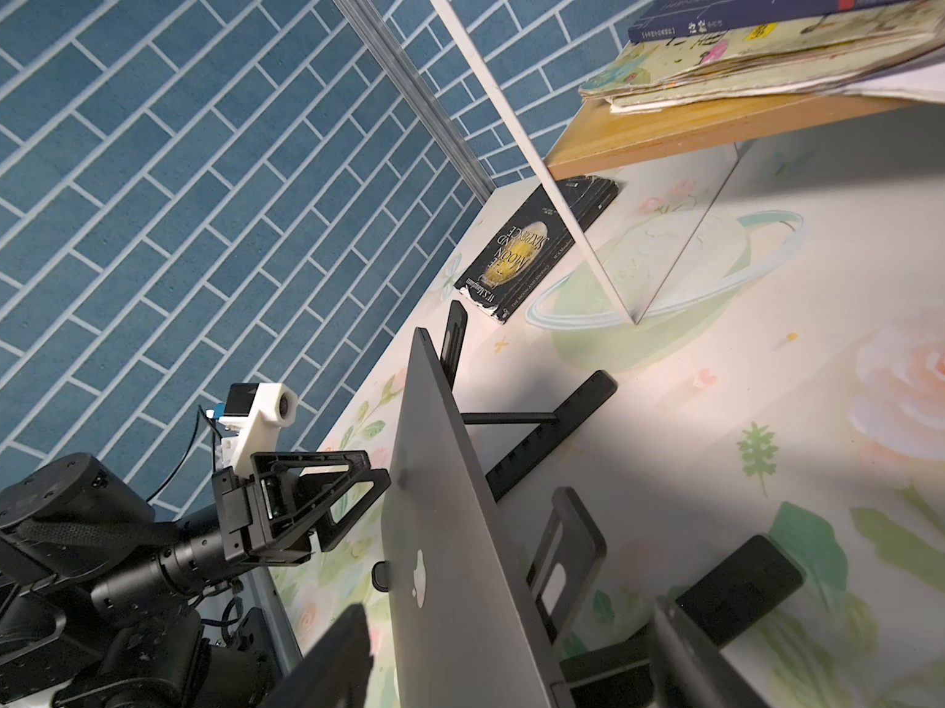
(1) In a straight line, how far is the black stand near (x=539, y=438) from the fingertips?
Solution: ~287 mm
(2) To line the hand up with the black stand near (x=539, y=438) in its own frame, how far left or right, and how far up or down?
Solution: right by 36 mm, down by 126 mm
